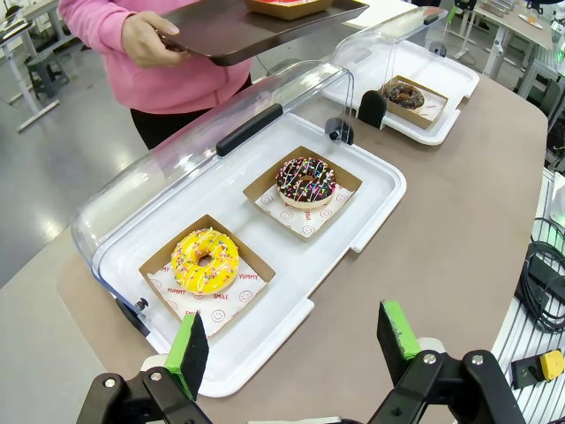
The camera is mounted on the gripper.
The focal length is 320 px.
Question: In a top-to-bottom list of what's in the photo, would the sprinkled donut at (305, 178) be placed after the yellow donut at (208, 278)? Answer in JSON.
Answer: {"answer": "no"}

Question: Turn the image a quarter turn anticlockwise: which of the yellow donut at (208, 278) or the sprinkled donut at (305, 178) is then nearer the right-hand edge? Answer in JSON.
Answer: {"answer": "the yellow donut"}

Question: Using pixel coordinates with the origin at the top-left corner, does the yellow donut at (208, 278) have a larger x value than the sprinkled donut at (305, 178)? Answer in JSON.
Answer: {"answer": "no"}

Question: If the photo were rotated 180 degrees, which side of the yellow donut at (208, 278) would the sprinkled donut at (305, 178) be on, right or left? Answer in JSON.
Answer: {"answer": "left"}

